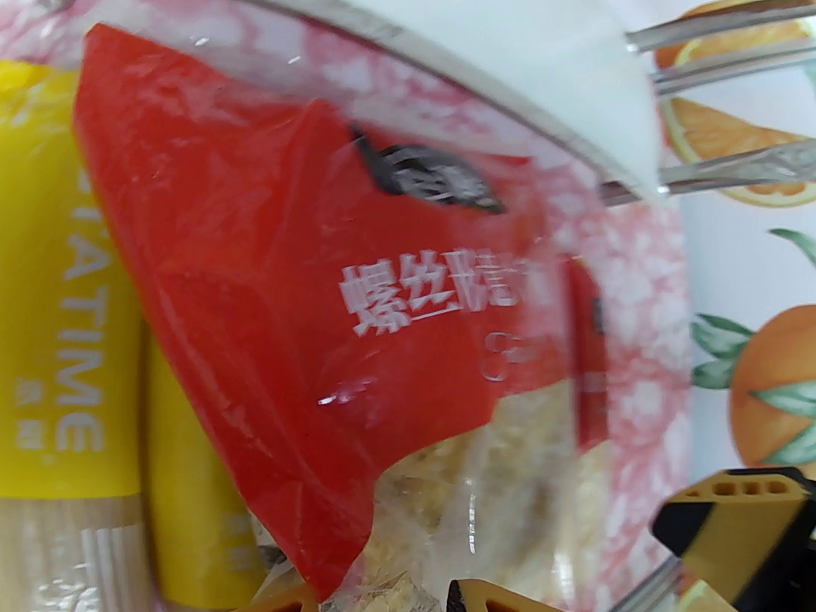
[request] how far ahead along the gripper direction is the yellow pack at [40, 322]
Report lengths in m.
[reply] Approx. 0.063 m.
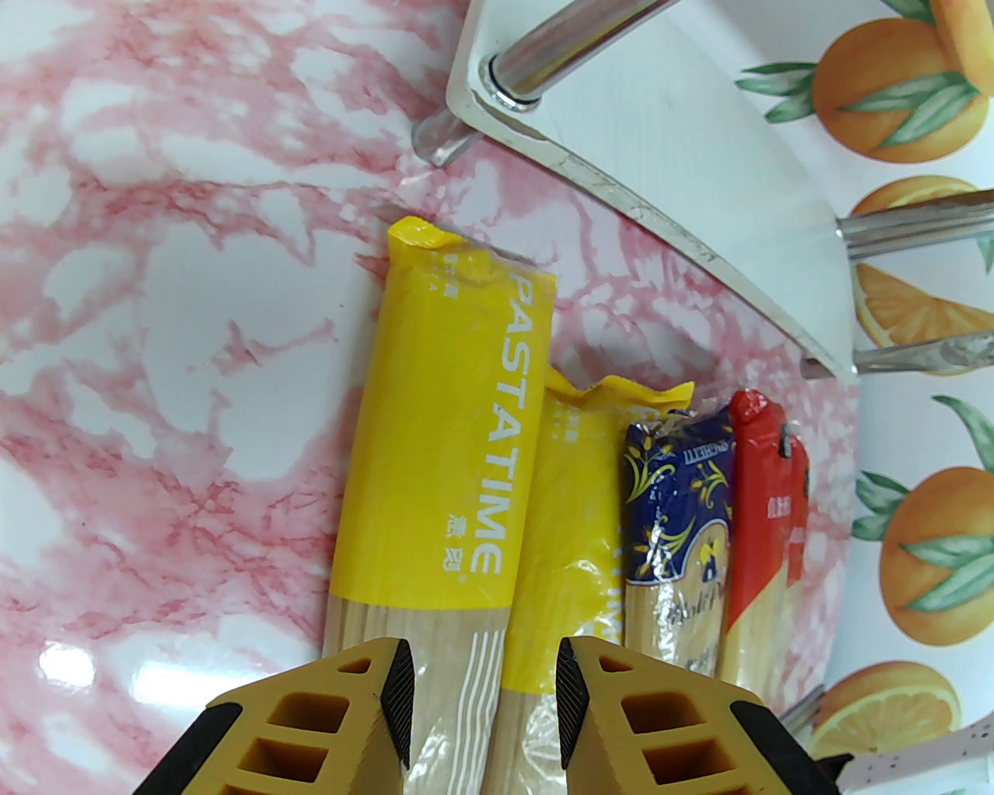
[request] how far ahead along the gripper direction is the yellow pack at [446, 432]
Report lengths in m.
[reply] Approx. 0.112 m.
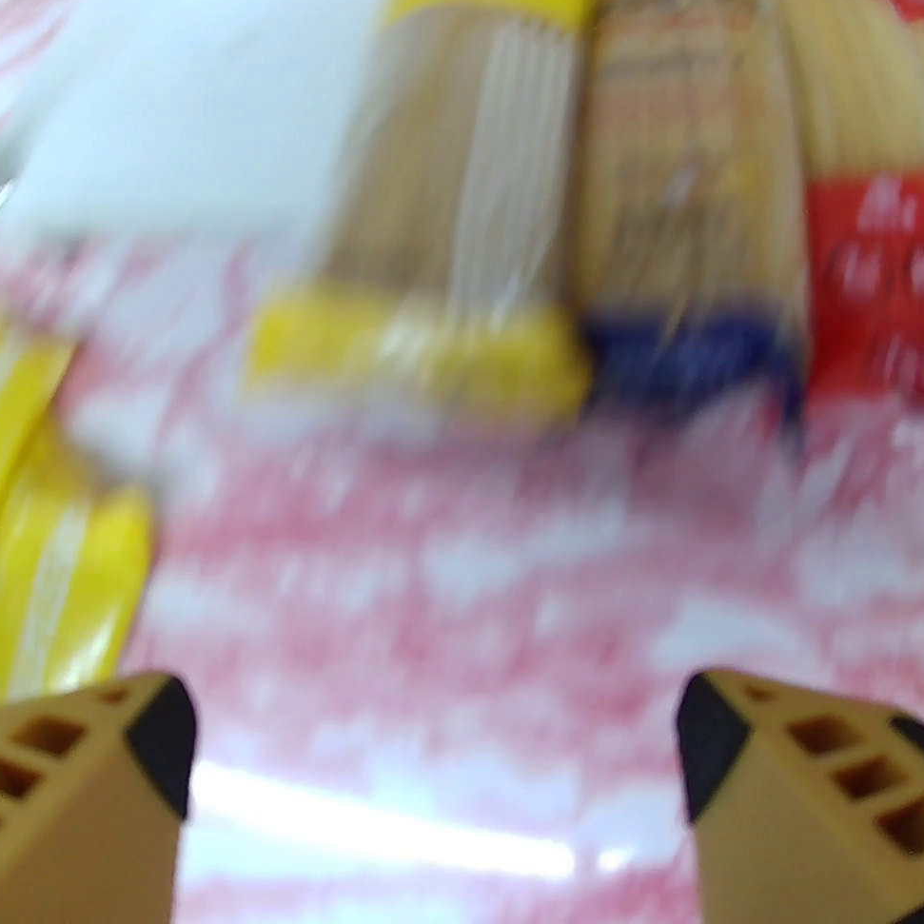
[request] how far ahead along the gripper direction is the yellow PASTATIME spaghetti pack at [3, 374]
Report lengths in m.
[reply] Approx. 0.161 m.
